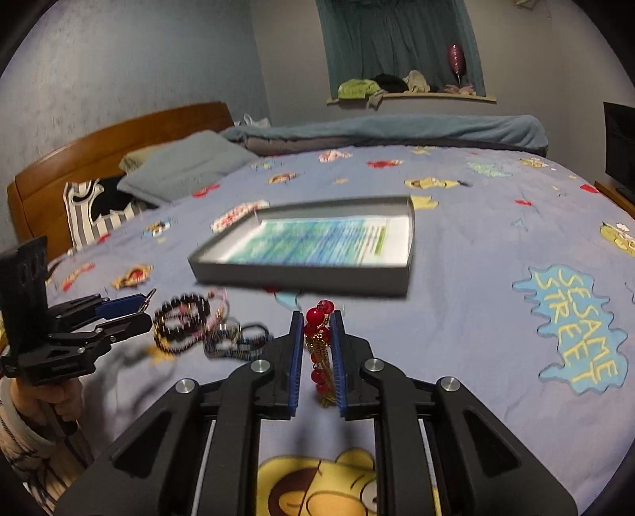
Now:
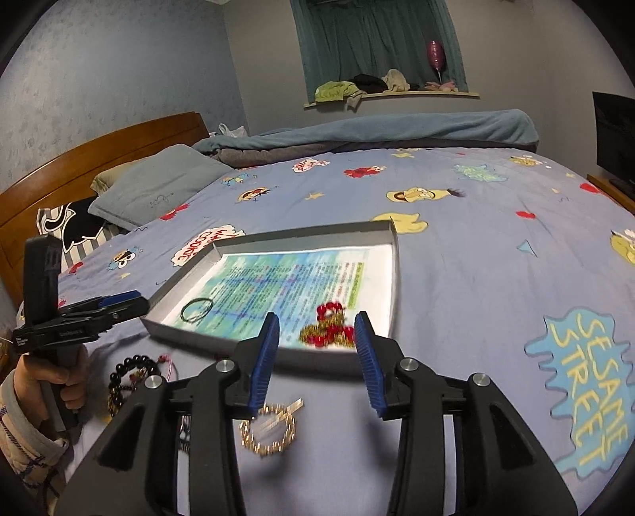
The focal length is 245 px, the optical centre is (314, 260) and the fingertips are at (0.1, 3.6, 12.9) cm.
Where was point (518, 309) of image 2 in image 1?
[508, 261]
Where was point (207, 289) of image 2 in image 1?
[250, 245]
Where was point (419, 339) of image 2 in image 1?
[430, 273]
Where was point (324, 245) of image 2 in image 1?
[353, 214]
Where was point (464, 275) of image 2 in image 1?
[466, 237]
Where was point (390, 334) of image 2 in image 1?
[407, 270]
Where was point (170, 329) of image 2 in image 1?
[220, 266]
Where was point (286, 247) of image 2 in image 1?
[320, 214]
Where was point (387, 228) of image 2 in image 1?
[406, 202]
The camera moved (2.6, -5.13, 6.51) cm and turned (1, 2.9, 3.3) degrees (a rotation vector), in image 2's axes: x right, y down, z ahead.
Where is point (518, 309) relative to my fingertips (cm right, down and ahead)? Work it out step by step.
Same point in image 1: (508, 261)
Lens distortion: too large to triangulate
Depth ≈ 15.8 cm
Right of the camera ≈ 18.3 cm
Down from the camera ≈ 4.3 cm
From the fingertips = (right, down, depth) − fingertips = (18.3, 4.3, 15.8) − (0.1, 3.6, 12.9) = (18.2, 0.7, 2.9) cm
Would closing now pinch that exact spot? no
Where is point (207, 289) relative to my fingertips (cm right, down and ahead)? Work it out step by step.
Same point in image 1: (250, 245)
Lens distortion: too large to triangulate
Depth ≈ 32.2 cm
Right of the camera ≈ -15.2 cm
Down from the camera ≈ 4.1 cm
From the fingertips = (right, down, depth) − fingertips = (-15.2, 4.1, 32.2) − (0.1, 3.6, 12.9) = (-15.3, 0.5, 19.3) cm
Would closing now pinch that exact spot? no
